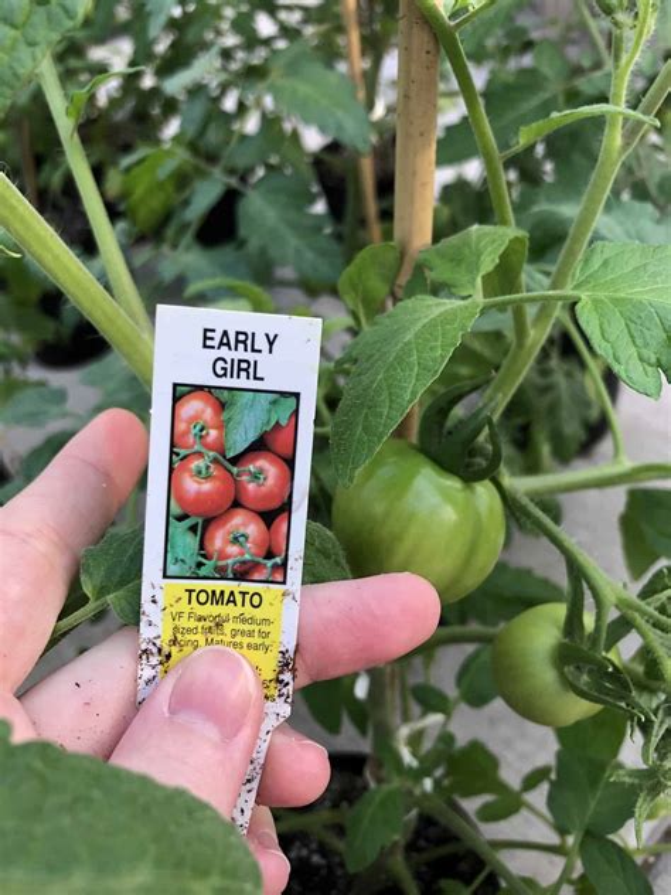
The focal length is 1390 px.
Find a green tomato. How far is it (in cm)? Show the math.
Location: (419, 521)
Edges: (337, 490), (500, 551)
Span in the image = √((500 - 337)² + (551 - 490)²) = 174 px
Physical span ≈ 5.2 cm
Depth = focal length × physical span / span in the image = 1390 × 5.2 / 174 = 41.5 cm
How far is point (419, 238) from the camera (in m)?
0.459
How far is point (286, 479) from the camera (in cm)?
37.7
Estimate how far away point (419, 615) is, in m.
0.406
